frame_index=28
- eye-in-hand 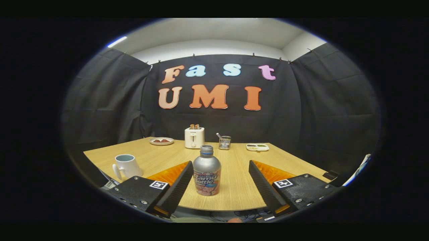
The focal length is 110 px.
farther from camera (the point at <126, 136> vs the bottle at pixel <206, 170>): the point at <126, 136>
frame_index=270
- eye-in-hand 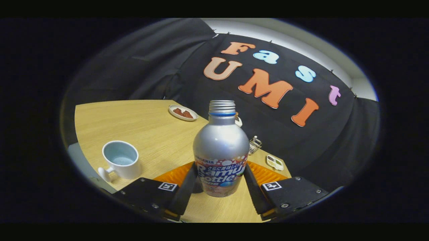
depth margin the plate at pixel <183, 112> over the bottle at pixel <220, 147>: 61.9 centimetres
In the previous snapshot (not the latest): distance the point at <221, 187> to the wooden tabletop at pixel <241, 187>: 6.6 centimetres
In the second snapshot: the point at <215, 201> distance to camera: 21.2 centimetres
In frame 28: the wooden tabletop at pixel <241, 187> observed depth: 28.8 centimetres
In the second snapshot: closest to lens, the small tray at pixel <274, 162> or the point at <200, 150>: the point at <200, 150>
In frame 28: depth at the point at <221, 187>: 29.4 centimetres
